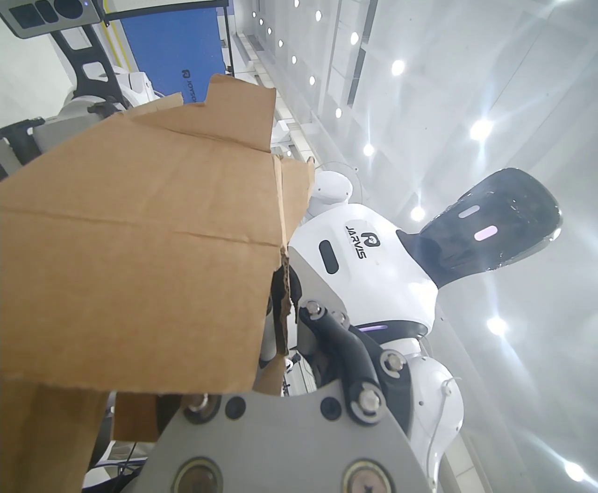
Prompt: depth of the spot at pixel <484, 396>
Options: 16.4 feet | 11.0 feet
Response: 11.0 feet

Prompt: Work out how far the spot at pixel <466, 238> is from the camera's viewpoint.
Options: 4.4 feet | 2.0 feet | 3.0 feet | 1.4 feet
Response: 1.4 feet

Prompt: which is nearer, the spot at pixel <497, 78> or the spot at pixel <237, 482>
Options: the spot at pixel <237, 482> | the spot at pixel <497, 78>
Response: the spot at pixel <237, 482>

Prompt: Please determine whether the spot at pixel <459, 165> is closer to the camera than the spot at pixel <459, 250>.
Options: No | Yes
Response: No

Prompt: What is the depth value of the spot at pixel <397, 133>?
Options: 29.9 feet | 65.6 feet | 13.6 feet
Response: 13.6 feet

